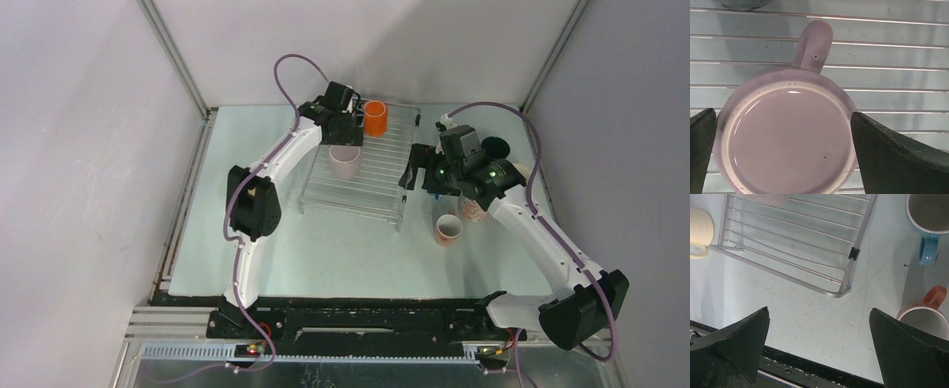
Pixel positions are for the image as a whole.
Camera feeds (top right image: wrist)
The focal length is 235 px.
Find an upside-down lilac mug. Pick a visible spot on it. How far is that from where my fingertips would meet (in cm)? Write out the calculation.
Where the fingertips would meet: at (785, 117), depth ~ 14.9 cm
Upside-down lilac mug: at (787, 149), depth ~ 15.4 cm
Forward = object depth - fingertip depth = 15.4 - 14.9 = 0.5 cm
Right of the fingertips ~ 0.1 cm
Down from the fingertips ~ 2.1 cm
Total distance = sqrt(forward**2 + right**2 + down**2) = sqrt(0.5**2 + 0.1**2 + 2.1**2) = 2.2 cm
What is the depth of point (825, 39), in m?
0.154
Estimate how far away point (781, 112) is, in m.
0.148
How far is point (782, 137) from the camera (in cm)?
15.2
